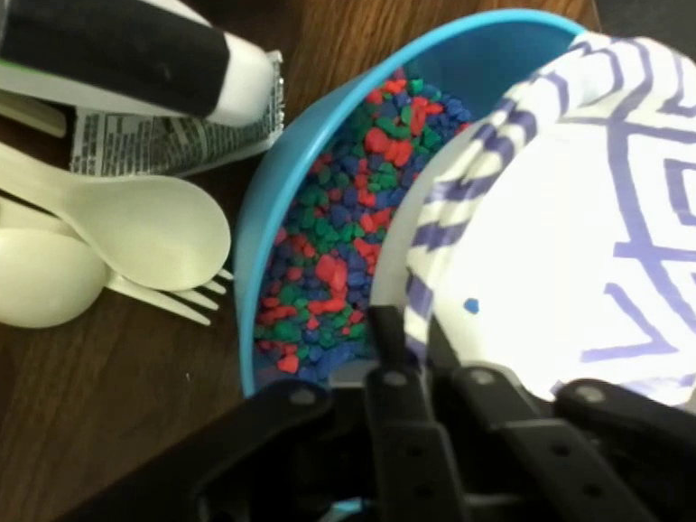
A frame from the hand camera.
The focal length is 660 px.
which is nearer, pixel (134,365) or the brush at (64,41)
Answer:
the brush at (64,41)
